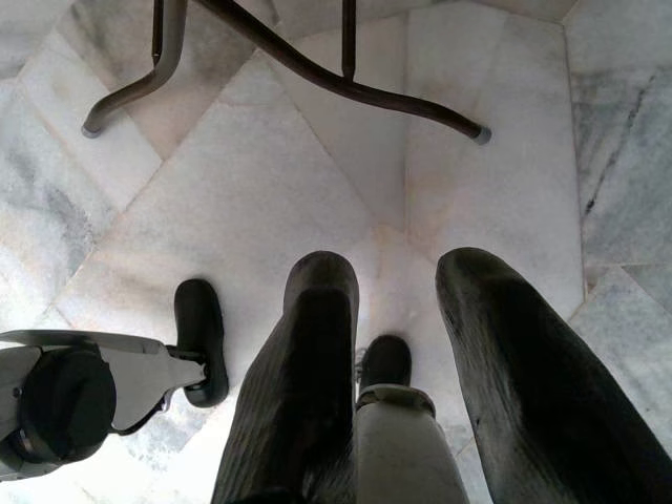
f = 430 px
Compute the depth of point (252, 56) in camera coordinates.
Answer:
0.683 m
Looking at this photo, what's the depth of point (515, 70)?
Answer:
0.653 m
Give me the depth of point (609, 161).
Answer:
0.636 m
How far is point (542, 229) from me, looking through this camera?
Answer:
0.638 m
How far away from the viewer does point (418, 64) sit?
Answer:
0.664 m
